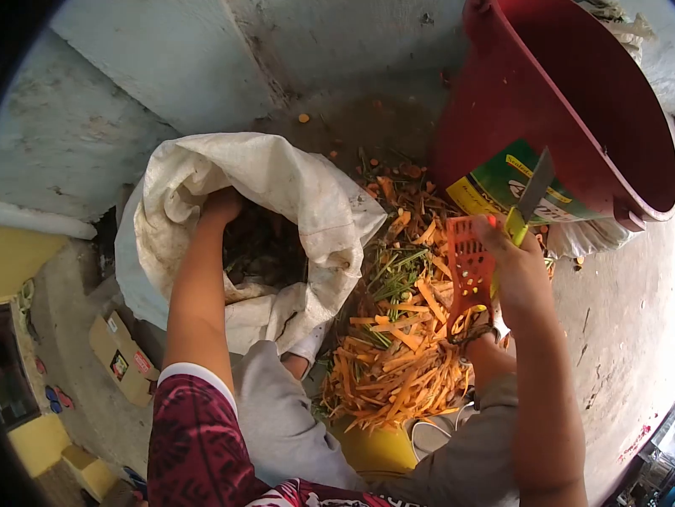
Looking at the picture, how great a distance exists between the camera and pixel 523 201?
0.328m

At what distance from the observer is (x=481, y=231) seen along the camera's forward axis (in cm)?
18.3

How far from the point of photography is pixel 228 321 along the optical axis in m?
0.392

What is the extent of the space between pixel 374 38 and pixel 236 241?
62.8 cm

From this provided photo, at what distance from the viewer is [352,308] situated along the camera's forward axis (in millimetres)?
642

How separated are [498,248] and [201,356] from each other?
11.26 inches

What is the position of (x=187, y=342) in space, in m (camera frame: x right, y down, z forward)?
(-0.157, 0.089, 0.225)

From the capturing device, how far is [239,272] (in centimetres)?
58.1

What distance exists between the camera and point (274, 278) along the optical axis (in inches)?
25.40

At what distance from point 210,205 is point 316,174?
247mm

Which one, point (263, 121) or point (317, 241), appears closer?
point (317, 241)

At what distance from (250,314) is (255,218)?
23.3 cm

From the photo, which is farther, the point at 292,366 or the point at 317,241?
the point at 292,366

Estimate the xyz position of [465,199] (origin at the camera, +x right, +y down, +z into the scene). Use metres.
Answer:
(0.269, -0.118, 0.495)

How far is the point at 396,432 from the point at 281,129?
865mm

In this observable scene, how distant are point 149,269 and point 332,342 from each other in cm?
46.1

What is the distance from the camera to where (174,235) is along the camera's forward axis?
38.6cm

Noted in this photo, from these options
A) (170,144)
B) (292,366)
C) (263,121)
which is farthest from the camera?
(263,121)

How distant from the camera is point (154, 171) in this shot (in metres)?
0.274

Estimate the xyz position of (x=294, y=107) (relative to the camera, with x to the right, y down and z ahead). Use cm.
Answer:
(-13.8, -43.3, 68.5)

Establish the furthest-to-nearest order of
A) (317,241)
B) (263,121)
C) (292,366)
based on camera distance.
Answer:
(263,121) → (292,366) → (317,241)

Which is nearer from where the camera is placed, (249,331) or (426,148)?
(249,331)

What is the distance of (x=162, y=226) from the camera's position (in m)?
0.343
